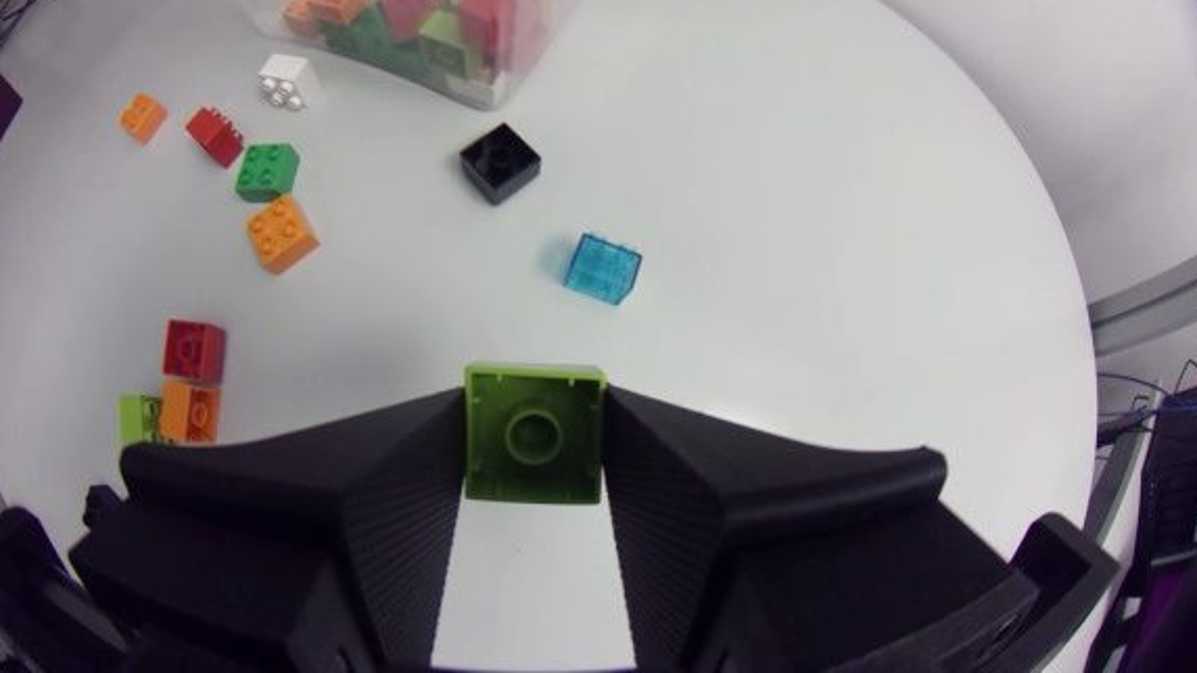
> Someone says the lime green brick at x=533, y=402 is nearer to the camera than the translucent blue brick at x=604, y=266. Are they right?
yes
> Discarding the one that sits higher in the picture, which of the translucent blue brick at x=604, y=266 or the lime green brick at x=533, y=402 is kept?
the lime green brick
